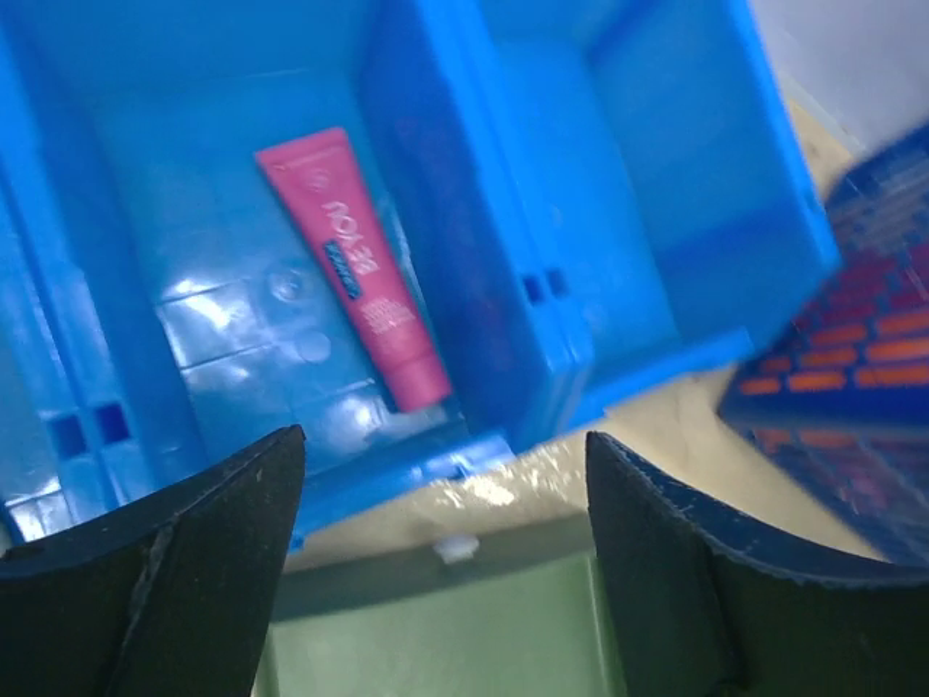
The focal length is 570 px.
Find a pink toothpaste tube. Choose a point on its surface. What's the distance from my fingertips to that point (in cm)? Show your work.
Where the fingertips would meet: pixel (442, 446), depth ≈ 14.8 cm
Pink toothpaste tube: pixel (314, 173), depth ≈ 28.2 cm
Forward = object depth − fingertip depth = 28.2 − 14.8 = 13.4 cm
Right of the fingertips ≈ -7.2 cm
Down from the fingertips ≈ -11.4 cm
Distance = √(forward² + right² + down²) = √(13.4² + (-7.2)² + (-11.4)²) = 19.0 cm
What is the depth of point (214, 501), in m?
0.10
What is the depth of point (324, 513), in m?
0.23
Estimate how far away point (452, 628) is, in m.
0.29
